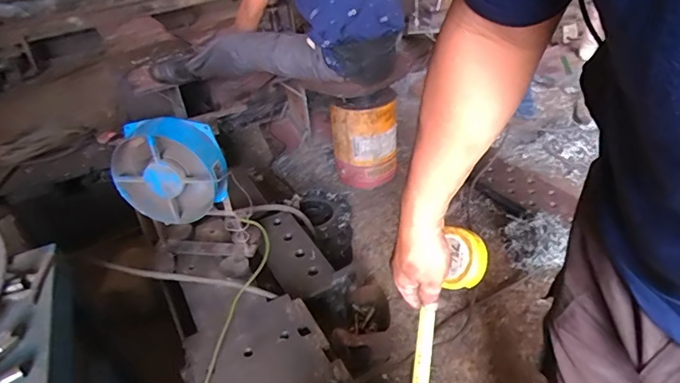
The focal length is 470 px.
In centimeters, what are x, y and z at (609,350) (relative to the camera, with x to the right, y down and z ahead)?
(31.2, 18.4, 54.3)

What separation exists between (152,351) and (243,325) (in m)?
0.48

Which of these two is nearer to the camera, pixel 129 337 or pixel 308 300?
pixel 308 300

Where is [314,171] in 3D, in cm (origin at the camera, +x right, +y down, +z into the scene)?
(-11.1, -8.7, 200.6)

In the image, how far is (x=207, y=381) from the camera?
834mm

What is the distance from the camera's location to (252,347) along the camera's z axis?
89.5 centimetres

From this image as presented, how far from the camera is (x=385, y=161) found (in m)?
1.89

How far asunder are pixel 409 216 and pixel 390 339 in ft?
2.98

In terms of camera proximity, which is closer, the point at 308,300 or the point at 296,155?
the point at 308,300

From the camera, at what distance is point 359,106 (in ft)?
5.87

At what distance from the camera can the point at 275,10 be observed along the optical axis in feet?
6.39

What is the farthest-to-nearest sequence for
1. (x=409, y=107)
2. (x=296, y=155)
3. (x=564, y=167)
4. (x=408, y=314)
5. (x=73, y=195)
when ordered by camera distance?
(x=409, y=107) → (x=296, y=155) → (x=564, y=167) → (x=73, y=195) → (x=408, y=314)

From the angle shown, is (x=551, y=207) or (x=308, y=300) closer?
(x=308, y=300)

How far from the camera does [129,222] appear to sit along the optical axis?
174.4cm

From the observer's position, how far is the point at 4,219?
1697 mm

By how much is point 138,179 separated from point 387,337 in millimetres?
806

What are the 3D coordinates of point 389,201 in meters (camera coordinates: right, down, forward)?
(0.195, 0.039, 1.836)

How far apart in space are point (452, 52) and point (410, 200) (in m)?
0.17

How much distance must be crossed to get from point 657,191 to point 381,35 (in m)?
1.38

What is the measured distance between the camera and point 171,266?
1.02 metres

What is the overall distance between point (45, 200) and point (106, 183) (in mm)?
194

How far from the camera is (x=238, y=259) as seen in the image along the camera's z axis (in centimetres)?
104.4

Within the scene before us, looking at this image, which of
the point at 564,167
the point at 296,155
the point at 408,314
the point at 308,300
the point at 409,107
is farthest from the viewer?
the point at 409,107
